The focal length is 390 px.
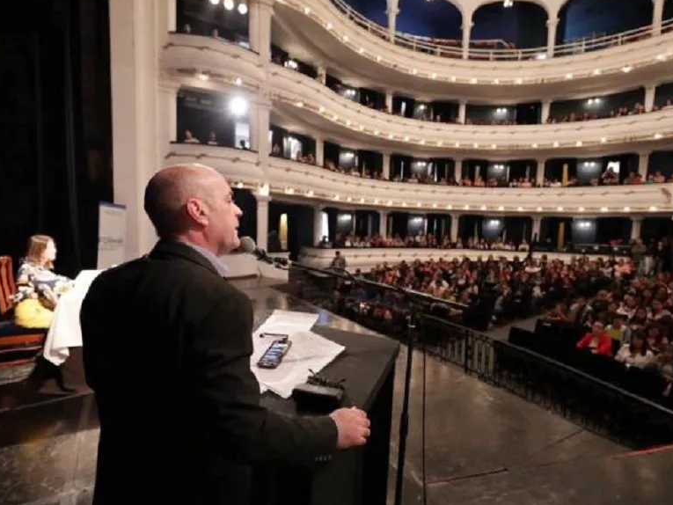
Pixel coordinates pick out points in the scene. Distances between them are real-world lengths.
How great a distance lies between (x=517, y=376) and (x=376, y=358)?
15.9 feet

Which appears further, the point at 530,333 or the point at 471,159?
the point at 471,159

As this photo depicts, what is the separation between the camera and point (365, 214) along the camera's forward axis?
61.4ft

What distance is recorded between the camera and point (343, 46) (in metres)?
14.5

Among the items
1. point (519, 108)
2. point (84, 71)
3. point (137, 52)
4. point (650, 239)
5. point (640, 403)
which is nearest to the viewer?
point (640, 403)

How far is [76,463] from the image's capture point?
8.06 feet

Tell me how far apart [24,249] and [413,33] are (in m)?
22.1

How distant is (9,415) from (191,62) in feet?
28.5

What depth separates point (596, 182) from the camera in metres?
17.0

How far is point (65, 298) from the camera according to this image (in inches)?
127

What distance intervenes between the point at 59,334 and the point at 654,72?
2165cm

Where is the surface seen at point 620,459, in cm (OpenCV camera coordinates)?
(136, 99, 182)

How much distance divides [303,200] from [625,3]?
18728 mm

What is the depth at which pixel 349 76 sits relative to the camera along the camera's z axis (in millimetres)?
17121

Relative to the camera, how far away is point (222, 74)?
9.76 m

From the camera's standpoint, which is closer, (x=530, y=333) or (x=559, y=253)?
(x=530, y=333)

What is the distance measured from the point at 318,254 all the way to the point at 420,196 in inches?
263

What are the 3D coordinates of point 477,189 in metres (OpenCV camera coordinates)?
(6.94, -3.09, 18.98)

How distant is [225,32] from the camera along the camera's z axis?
12334 mm

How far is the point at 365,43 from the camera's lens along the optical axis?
15.4 m

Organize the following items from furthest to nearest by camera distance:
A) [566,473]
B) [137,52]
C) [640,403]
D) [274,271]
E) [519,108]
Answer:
[519,108] → [274,271] → [137,52] → [640,403] → [566,473]

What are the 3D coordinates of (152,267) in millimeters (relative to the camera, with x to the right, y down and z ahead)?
(-432, 35, 923)

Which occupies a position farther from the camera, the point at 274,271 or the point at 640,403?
the point at 274,271
